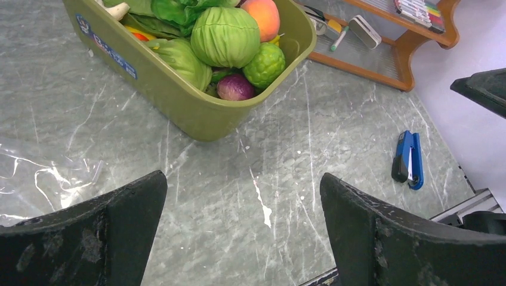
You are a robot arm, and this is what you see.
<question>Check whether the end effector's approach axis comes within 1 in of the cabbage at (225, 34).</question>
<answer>Nope</answer>
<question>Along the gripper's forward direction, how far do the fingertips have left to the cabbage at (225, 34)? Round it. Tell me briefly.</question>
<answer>The gripper's remaining advance to be level with the cabbage at (225, 34) is 24 cm.</answer>
